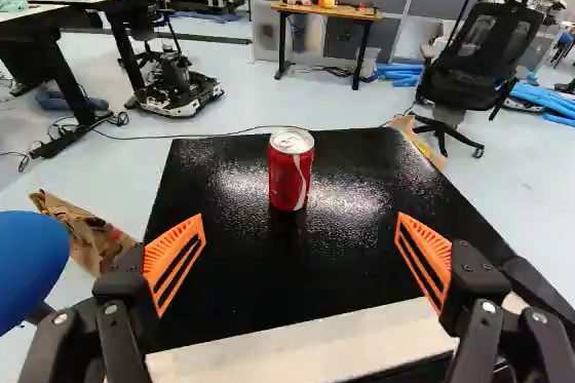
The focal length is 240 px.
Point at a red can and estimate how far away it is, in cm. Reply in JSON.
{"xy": [290, 170], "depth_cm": 29.6}
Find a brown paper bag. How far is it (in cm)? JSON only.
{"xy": [87, 234], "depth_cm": 89.1}
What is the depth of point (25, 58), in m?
2.150
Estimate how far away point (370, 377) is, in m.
0.214
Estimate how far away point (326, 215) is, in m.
0.347
